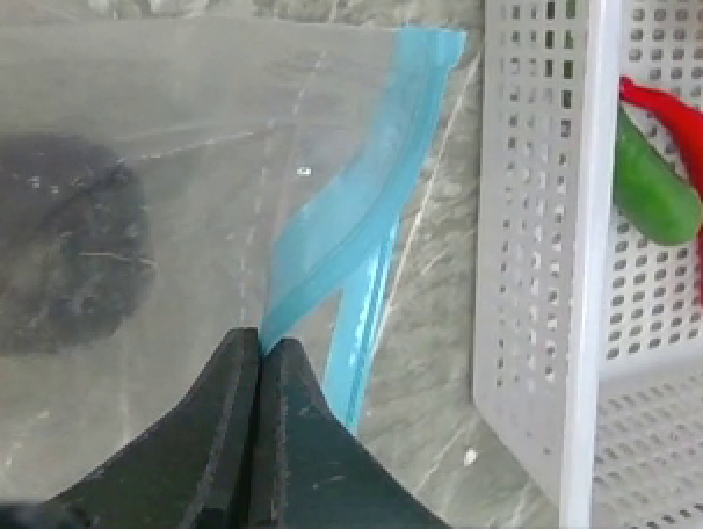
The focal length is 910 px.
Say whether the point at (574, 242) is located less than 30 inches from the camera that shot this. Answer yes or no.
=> yes
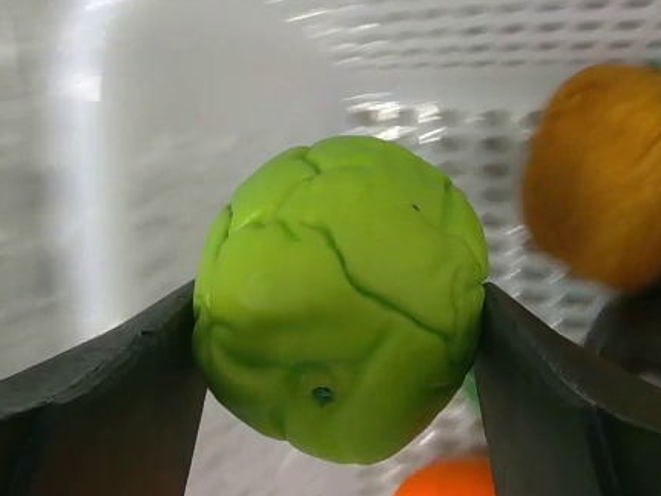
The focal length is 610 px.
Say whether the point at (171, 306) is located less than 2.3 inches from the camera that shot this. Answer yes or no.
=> no
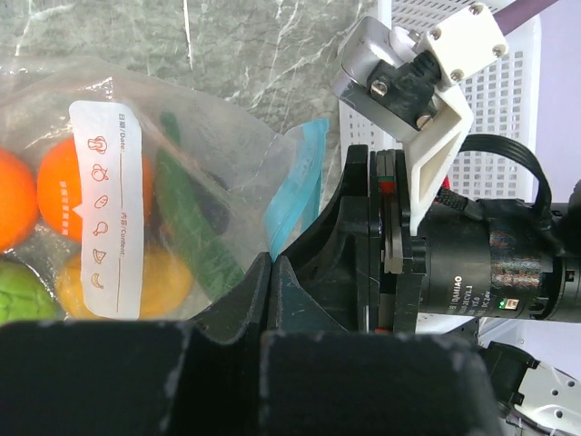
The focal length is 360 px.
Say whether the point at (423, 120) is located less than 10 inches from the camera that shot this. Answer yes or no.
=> yes
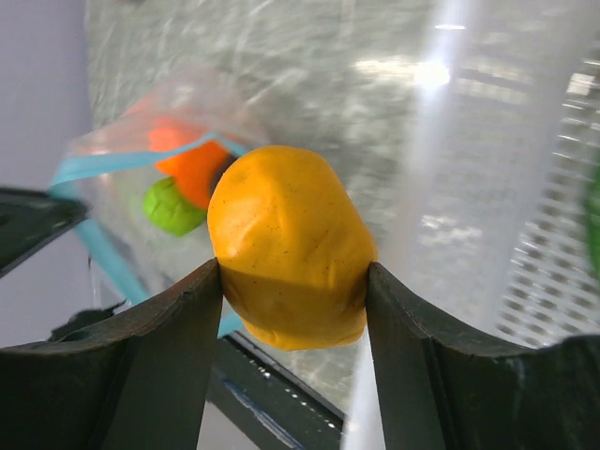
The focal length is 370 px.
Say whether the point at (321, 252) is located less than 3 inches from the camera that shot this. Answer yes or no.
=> no
